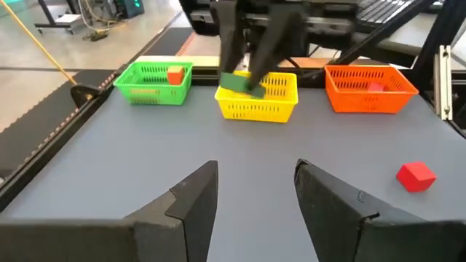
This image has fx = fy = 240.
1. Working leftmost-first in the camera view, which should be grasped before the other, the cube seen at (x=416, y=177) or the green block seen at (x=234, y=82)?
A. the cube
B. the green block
B
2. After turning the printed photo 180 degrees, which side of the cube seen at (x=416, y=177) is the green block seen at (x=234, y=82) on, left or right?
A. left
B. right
B
